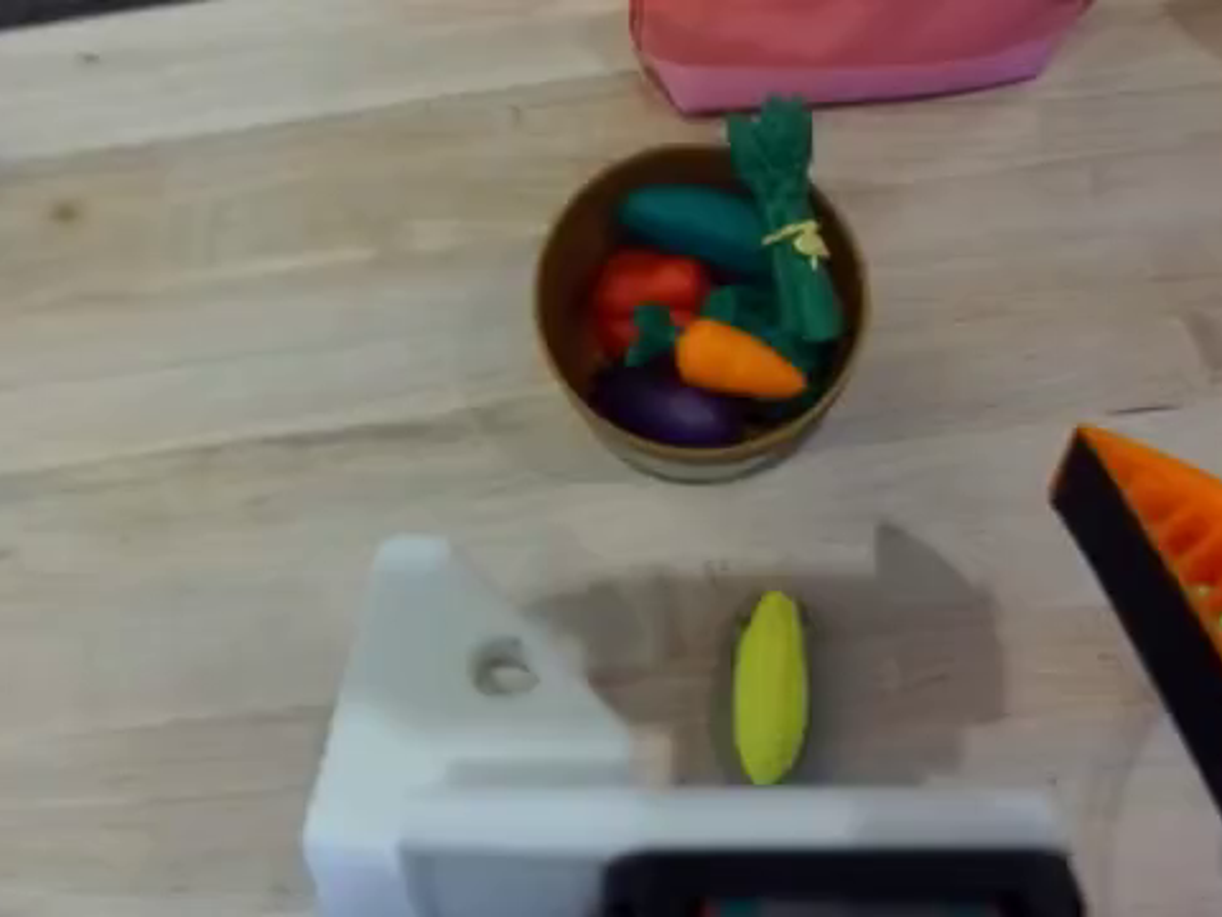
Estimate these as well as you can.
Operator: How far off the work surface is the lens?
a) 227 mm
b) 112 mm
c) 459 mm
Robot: c
